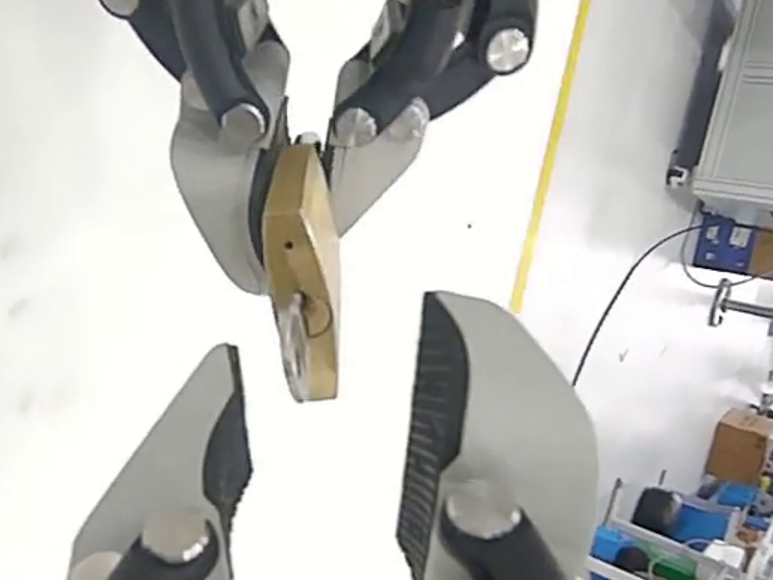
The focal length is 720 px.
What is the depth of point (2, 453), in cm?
25.2
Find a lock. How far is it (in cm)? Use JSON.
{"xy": [302, 223], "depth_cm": 13.5}
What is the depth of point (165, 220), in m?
0.278
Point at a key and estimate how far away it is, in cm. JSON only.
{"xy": [293, 347], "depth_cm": 14.8}
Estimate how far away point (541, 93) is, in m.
0.462
